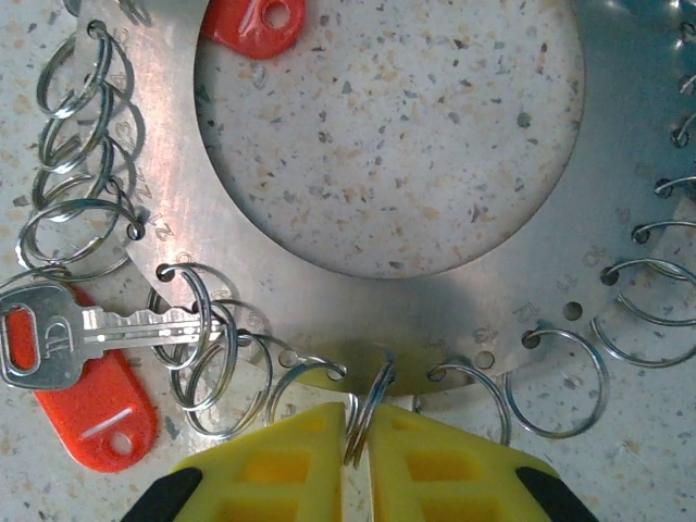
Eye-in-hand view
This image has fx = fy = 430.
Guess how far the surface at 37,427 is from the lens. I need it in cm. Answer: 10.2 cm
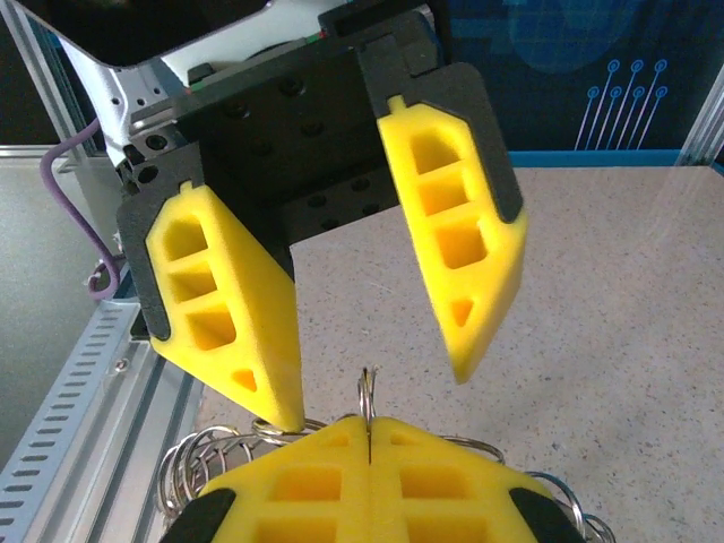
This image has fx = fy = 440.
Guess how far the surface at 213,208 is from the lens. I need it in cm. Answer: 10.9 cm
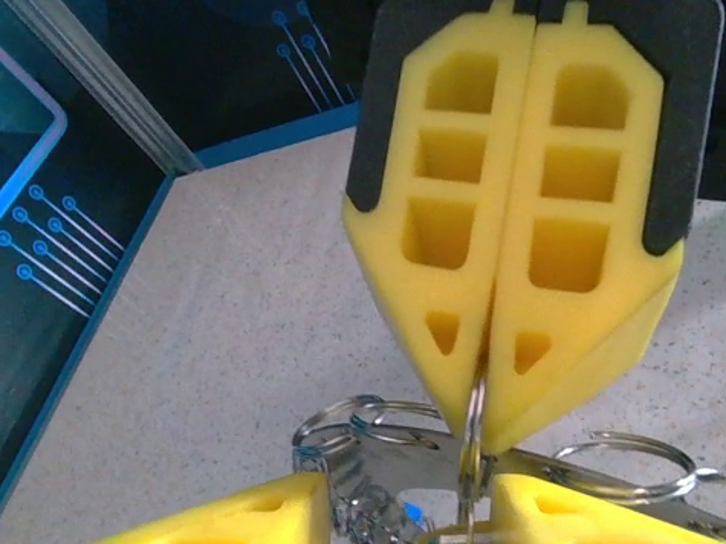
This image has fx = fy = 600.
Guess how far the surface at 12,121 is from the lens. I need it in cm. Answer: 72.3 cm
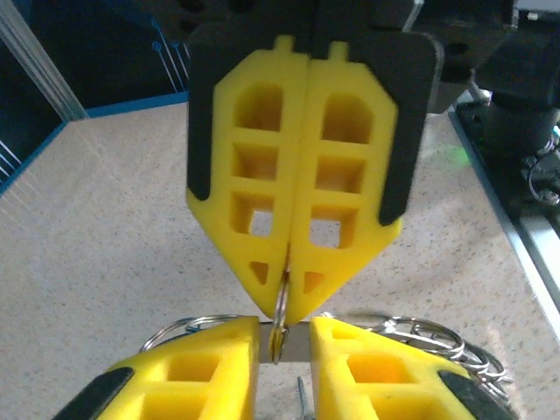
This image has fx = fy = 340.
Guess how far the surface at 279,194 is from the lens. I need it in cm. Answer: 7.6 cm
